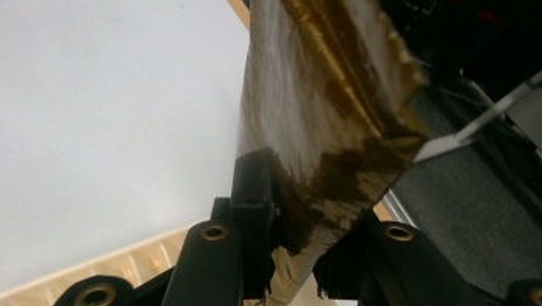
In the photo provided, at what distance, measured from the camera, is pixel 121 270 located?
0.879 ft

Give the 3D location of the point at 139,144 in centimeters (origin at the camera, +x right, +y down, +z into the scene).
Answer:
(-14.1, -0.9, 35.6)

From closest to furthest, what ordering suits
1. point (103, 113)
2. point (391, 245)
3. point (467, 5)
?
point (391, 245)
point (103, 113)
point (467, 5)

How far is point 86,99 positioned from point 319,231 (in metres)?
0.369

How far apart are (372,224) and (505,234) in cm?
160.7

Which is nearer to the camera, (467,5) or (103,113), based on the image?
(103,113)

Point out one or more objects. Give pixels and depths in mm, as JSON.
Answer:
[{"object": "packet", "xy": [320, 111], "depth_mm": 61}]

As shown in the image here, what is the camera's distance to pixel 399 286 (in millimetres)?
61

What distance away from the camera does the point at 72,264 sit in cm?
27.2

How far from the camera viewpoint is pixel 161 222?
31.7 cm

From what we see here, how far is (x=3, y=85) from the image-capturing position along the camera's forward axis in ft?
1.117

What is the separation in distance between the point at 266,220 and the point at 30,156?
32.5 cm

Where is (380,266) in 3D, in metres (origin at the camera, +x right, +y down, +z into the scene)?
(0.022, 0.023, 0.070)

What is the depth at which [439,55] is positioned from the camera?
6.043 ft

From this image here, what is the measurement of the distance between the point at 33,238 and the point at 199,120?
20.5cm

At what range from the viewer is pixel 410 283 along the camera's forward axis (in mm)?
61

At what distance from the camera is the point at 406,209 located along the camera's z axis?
128.9cm

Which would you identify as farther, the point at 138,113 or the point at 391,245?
the point at 138,113
